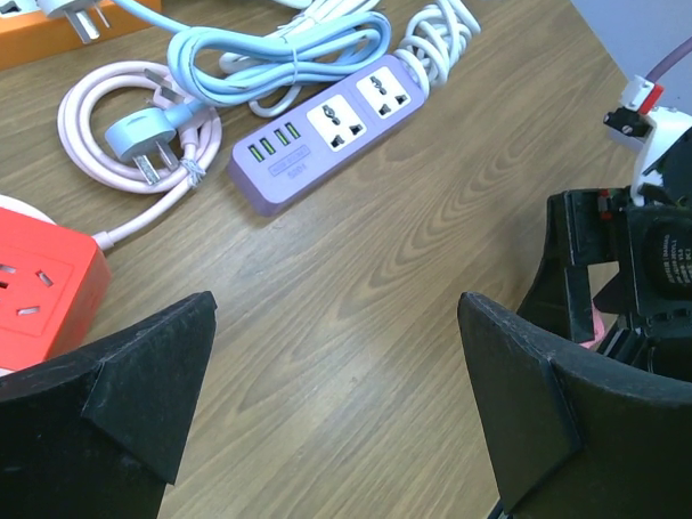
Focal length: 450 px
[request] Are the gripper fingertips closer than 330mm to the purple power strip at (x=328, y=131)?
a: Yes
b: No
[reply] a: Yes
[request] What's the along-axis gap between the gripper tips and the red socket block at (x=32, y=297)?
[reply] 15mm
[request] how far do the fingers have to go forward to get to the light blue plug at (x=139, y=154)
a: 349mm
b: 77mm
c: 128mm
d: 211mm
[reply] c: 128mm
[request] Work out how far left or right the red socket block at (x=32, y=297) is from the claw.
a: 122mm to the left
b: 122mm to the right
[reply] a: 122mm to the left
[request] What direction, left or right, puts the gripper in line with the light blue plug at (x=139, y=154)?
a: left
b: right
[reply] a: left
